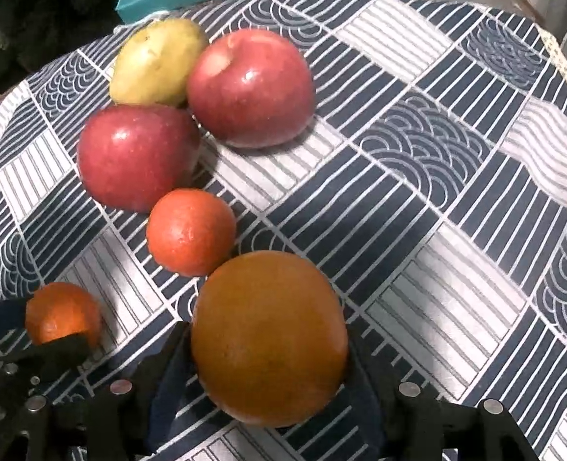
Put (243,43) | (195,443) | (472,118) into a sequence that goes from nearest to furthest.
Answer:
(195,443) → (243,43) → (472,118)

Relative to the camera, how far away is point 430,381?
0.406 feet

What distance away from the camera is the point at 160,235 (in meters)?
0.13

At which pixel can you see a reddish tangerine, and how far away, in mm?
[192, 230], 129 mm

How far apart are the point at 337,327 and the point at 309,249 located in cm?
7.3

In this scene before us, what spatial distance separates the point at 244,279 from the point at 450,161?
0.15m

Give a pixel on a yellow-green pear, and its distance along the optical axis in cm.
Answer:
(157, 61), 15.5 cm

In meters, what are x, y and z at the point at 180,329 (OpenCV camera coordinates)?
(-0.038, 0.036, 0.104)

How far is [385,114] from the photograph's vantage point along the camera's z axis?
0.593ft

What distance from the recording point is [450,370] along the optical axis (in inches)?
4.87

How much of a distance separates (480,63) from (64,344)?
337 millimetres

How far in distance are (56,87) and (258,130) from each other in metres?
0.26

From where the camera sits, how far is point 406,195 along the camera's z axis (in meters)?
0.16

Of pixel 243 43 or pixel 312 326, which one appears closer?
pixel 312 326

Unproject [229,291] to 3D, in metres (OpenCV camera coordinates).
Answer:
(-0.017, 0.020, 0.095)

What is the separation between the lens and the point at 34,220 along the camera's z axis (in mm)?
183

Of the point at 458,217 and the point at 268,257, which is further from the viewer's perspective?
the point at 458,217

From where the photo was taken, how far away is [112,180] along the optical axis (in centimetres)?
13.3

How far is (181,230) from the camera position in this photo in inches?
5.09
